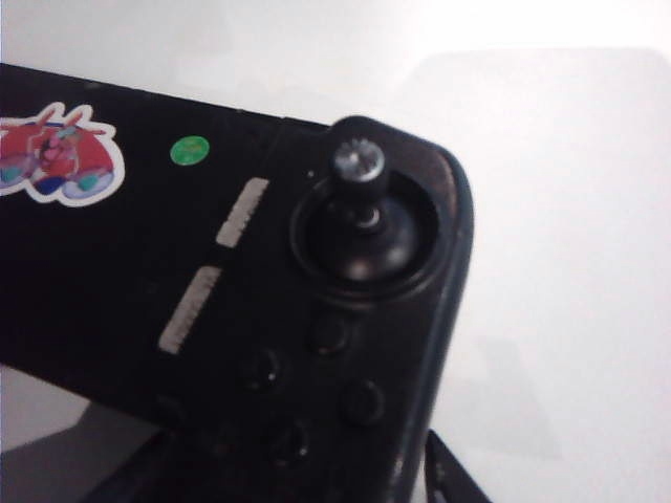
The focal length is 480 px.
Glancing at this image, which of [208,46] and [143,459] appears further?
[208,46]

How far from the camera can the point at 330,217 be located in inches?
3.45

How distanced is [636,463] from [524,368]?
2.8cm

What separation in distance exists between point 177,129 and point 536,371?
0.10 meters

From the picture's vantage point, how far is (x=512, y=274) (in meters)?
0.12

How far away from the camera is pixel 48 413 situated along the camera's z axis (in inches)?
4.78

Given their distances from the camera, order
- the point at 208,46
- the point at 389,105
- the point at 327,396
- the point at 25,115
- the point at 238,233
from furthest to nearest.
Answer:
1. the point at 208,46
2. the point at 389,105
3. the point at 25,115
4. the point at 238,233
5. the point at 327,396

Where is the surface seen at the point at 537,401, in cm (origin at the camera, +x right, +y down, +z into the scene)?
(4.3, 3.4, 10.6)

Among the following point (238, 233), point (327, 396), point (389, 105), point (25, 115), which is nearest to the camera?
point (327, 396)

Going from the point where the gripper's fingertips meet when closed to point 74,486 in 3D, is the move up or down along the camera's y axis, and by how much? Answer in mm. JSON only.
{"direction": "down", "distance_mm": 19}

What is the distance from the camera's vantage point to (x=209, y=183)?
0.11 m

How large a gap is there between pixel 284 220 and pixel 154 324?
33 millimetres

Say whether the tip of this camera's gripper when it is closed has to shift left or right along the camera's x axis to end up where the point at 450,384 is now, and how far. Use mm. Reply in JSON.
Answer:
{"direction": "right", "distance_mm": 34}

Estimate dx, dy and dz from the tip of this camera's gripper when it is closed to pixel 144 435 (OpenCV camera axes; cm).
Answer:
(-3.8, 0.7, 1.9)

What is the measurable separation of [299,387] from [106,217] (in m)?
0.06

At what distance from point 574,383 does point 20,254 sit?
12.6 cm

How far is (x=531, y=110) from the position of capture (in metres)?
0.14

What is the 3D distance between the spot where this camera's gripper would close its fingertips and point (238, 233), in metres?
0.04

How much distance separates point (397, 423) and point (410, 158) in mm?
49

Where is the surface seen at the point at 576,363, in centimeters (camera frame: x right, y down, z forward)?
(5.3, 2.5, 10.8)

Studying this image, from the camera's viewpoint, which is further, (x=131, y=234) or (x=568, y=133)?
(x=568, y=133)

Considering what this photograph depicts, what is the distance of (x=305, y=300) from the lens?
8.5 cm

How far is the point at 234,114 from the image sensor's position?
11.5 cm

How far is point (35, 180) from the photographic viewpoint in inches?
4.45

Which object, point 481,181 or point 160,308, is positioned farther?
point 481,181

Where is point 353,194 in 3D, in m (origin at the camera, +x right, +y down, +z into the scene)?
(0.002, -0.010, 0.081)

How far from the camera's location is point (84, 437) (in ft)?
0.39
